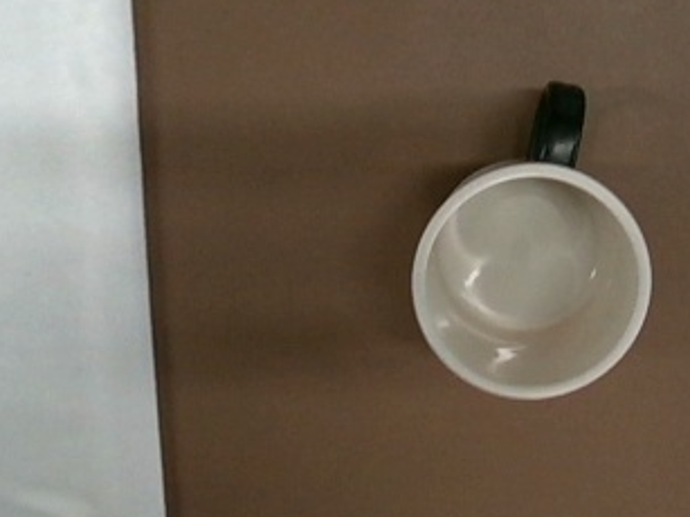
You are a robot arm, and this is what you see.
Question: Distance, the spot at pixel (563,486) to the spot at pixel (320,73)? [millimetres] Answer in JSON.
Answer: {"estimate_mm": 245}

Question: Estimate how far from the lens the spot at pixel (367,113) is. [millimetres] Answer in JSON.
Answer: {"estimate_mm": 427}

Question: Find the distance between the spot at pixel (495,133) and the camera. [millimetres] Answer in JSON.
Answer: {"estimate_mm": 420}

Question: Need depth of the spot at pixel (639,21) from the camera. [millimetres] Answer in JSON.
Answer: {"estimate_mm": 400}

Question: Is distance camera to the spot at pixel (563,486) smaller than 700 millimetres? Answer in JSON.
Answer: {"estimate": true}

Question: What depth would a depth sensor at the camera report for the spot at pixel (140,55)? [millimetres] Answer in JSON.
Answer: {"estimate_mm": 437}

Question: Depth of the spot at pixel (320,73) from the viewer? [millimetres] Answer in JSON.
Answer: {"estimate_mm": 427}

